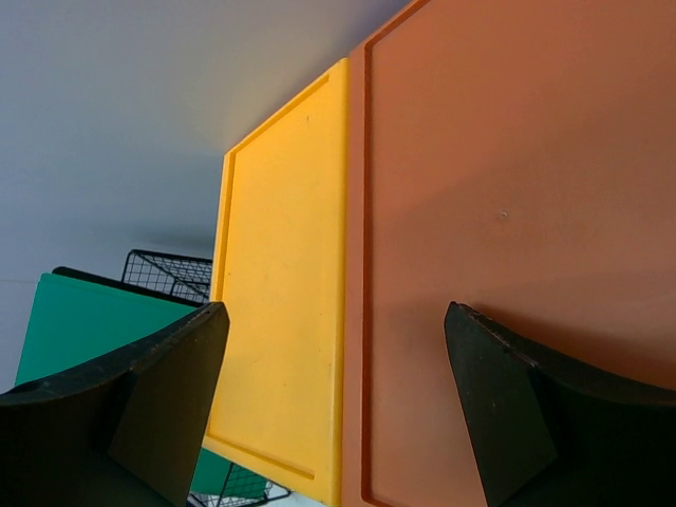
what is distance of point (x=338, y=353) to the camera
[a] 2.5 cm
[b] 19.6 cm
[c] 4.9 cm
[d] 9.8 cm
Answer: [b]
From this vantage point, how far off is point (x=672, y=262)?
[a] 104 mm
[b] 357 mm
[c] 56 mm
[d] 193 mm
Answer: [a]
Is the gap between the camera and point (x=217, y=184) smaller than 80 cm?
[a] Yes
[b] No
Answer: [a]
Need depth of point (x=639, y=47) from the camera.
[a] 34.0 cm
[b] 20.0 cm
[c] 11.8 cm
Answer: [c]
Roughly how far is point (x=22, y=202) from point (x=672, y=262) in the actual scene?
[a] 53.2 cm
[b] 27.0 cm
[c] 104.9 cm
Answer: [a]
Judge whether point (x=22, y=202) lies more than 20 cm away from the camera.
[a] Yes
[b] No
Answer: [a]
